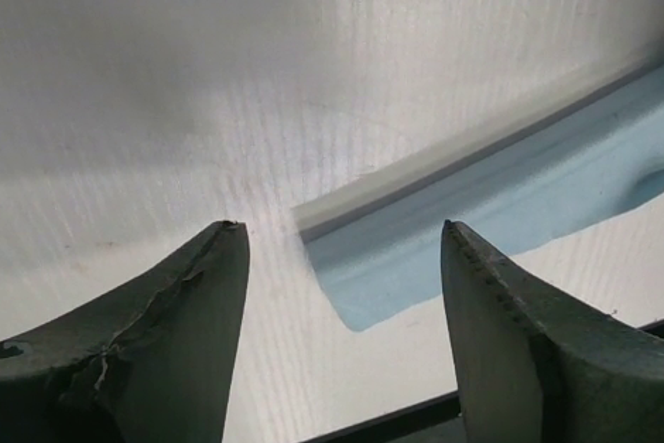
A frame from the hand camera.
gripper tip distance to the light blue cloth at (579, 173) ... 11 cm.
